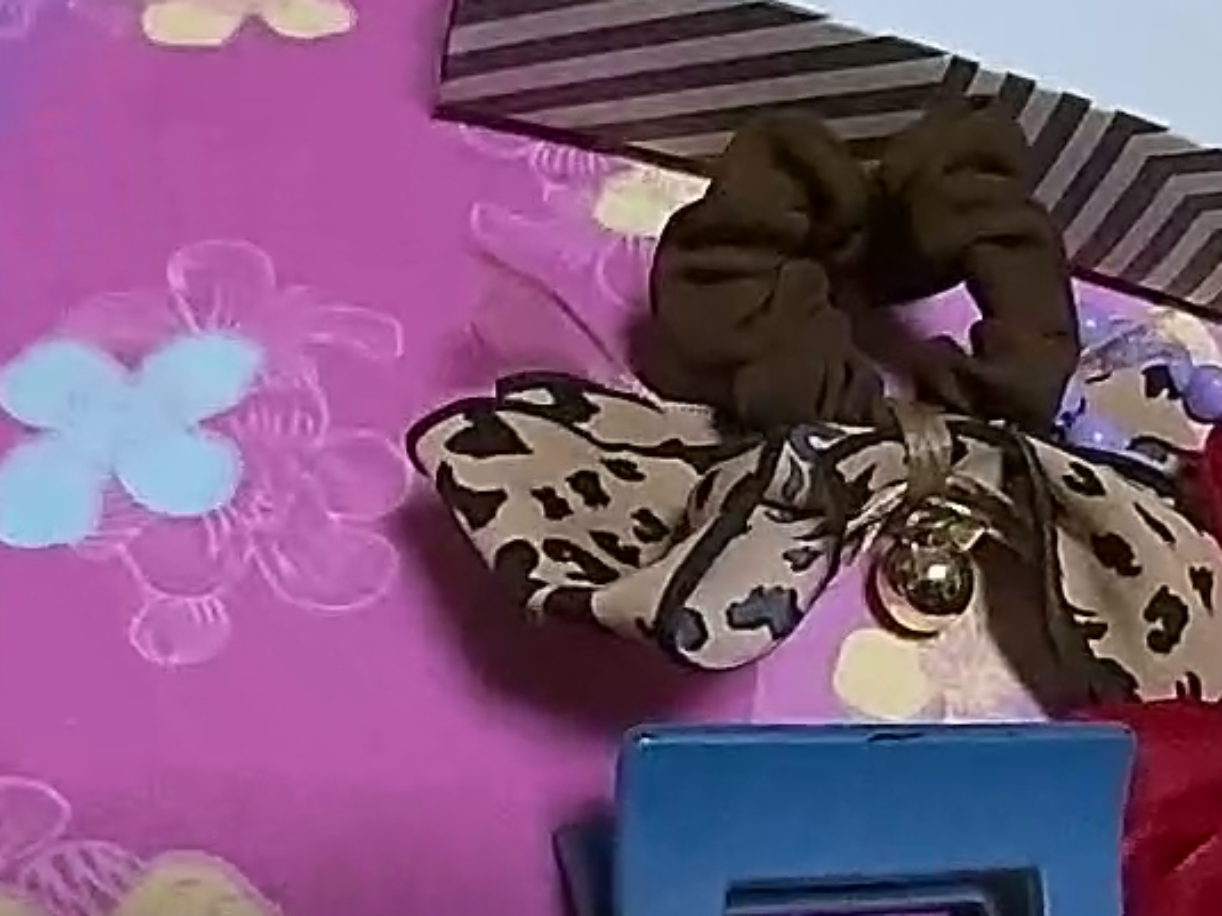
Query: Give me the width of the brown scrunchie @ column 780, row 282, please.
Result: around 3.6cm
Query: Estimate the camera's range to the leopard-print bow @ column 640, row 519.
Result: around 16.8cm
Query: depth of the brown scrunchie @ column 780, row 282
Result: around 18.6cm
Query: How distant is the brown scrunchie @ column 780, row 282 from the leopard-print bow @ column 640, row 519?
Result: around 4.3cm
